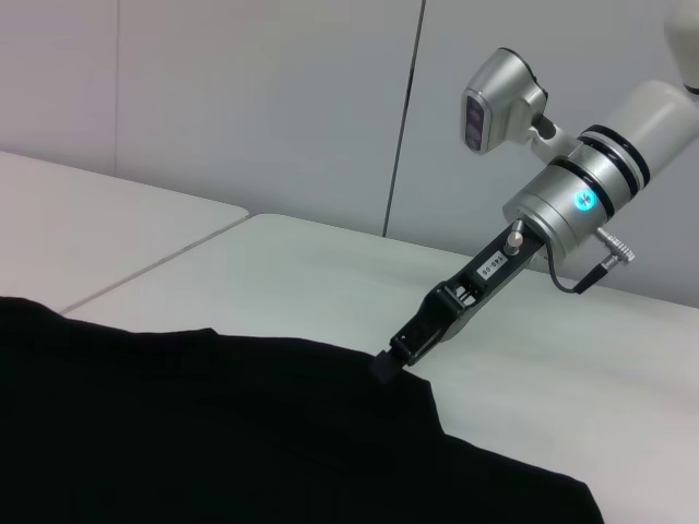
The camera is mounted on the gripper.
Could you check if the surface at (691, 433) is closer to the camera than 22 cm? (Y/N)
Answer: N
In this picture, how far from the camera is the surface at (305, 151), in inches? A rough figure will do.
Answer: 32 in
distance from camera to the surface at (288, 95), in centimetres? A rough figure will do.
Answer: 80 cm
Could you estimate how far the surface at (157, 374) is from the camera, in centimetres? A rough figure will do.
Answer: 43 cm
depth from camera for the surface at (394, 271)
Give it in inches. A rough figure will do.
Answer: 27 in
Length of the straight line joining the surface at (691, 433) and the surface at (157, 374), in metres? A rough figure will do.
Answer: 0.36 m
